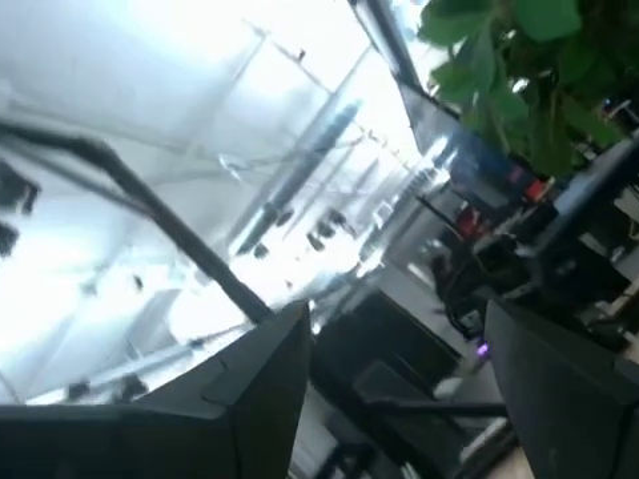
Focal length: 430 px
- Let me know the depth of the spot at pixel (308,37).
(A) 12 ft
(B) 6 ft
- (A) 12 ft
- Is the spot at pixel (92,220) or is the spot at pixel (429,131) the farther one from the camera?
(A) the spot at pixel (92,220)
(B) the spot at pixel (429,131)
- (B) the spot at pixel (429,131)
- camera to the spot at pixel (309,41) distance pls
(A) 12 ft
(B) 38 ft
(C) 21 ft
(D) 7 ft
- (A) 12 ft
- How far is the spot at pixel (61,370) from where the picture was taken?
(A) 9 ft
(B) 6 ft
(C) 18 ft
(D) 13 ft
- (D) 13 ft
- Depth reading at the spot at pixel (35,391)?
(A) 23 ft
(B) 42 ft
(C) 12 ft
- (C) 12 ft
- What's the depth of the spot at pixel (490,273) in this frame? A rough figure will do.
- 2 ft
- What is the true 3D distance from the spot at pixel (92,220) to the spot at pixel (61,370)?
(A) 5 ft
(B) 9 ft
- (A) 5 ft
